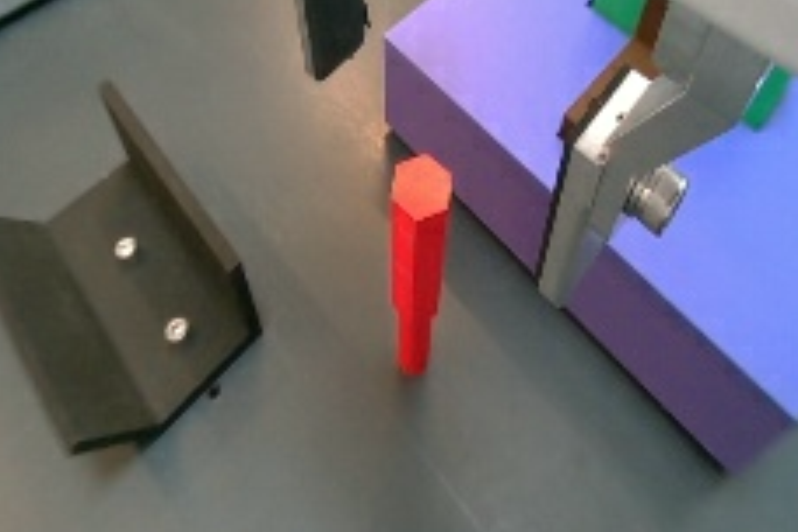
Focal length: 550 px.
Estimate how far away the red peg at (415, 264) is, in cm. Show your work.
Real size ≈ 1.8 cm
Edge pixels: (393, 264), (442, 264)
Size in pixels = 442 - 393 = 49 px
Distance = focal length · real size / size in pixels = 550 · 1.8 / 49 = 20.2 cm
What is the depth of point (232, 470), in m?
0.244
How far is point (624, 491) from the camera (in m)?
0.244
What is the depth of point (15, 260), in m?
0.258
